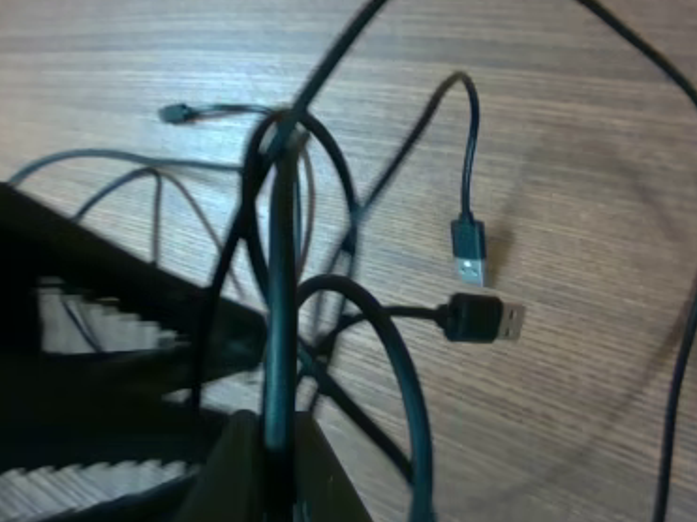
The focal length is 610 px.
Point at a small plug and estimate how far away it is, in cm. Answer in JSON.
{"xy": [466, 230], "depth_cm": 27.3}
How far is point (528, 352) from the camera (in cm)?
25.8
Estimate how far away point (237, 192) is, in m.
0.346
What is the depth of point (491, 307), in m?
0.266
